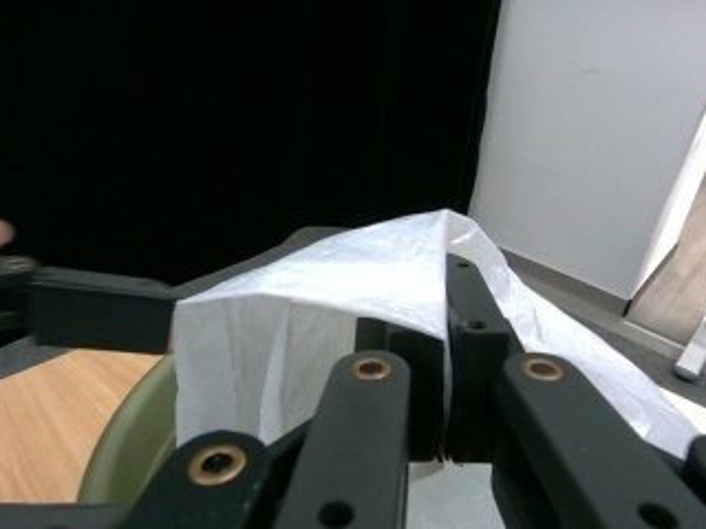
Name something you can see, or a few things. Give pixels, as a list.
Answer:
- thin film [283, 320]

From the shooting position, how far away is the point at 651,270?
1.845 m

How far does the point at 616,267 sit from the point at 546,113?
630mm

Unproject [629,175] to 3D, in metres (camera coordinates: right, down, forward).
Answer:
(0.956, -0.309, 1.586)

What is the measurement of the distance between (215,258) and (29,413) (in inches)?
45.04

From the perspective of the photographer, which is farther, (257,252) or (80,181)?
(257,252)

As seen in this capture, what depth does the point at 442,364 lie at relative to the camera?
80 millimetres

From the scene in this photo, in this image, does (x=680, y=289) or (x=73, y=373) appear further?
(x=680, y=289)

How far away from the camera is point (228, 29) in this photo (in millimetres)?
1285

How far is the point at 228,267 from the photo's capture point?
1.605 meters

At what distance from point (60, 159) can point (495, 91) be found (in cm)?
144.1

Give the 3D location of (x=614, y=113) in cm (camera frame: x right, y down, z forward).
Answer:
(88.1, -51.0, 155.2)

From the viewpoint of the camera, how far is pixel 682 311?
5.857ft

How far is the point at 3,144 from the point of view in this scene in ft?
3.565

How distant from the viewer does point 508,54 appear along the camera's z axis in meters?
1.713

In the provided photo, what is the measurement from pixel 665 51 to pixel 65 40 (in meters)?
1.622

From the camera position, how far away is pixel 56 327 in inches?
6.19

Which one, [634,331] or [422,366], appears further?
[634,331]
